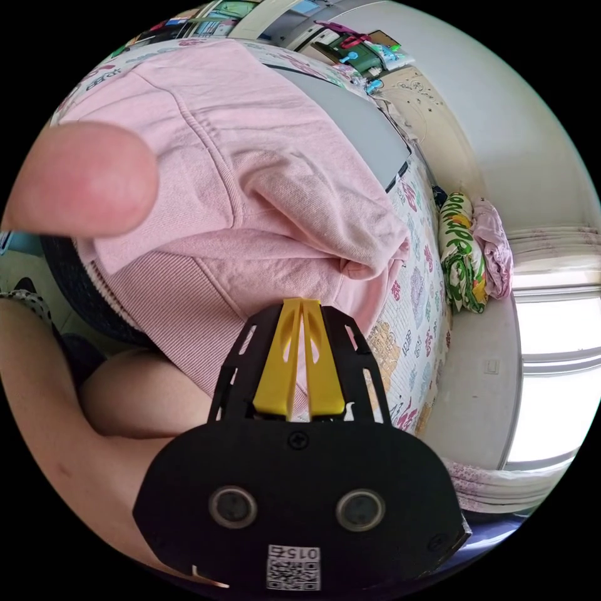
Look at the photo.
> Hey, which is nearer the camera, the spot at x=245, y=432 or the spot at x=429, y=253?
spot at x=245, y=432
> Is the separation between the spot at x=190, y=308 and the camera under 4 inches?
no
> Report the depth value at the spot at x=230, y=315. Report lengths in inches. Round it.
6
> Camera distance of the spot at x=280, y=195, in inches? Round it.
5
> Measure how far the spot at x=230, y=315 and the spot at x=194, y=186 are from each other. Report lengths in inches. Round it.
4
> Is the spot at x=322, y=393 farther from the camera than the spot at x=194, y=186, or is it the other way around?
spot at x=194, y=186
